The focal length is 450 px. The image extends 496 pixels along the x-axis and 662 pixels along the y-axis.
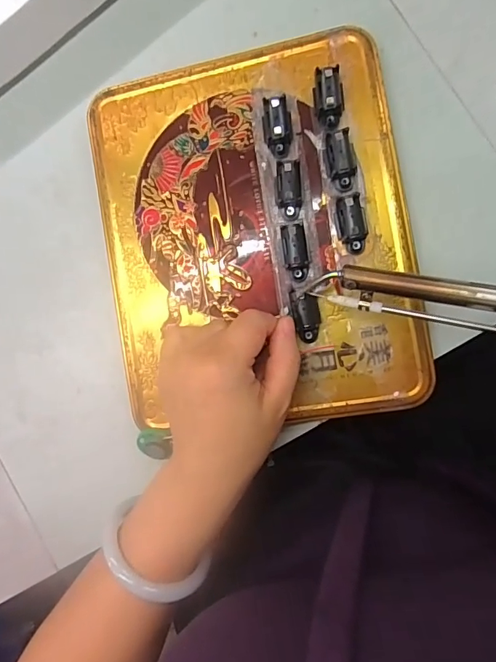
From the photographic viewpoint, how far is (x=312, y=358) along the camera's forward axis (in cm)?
28.2

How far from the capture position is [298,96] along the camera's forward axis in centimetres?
27.9

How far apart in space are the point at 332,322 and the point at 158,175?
0.148 meters

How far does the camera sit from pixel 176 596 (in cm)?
25.3

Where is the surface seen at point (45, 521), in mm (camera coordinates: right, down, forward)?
(-147, 137, 327)

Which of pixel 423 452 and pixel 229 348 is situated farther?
pixel 423 452

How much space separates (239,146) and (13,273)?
0.188 meters

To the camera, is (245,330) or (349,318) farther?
(349,318)

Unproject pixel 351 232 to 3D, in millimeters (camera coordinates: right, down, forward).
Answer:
(61, -59, 267)

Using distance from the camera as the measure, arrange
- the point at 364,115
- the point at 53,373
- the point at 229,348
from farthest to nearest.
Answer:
the point at 53,373
the point at 364,115
the point at 229,348

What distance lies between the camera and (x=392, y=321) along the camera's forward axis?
10.87 inches

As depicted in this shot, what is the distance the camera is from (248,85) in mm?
281

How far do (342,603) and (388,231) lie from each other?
19.8cm

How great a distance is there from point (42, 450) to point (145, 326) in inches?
4.93

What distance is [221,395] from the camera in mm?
232

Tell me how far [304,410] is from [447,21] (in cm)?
26.1

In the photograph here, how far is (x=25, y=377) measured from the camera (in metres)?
0.323

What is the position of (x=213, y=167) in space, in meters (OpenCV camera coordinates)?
(-0.022, -0.106, 0.285)

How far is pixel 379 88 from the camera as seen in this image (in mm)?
274

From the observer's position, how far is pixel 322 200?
0.913ft

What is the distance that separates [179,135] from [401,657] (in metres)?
0.292

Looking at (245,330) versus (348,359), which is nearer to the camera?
(245,330)

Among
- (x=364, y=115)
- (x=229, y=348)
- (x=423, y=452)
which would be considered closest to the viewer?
(x=229, y=348)
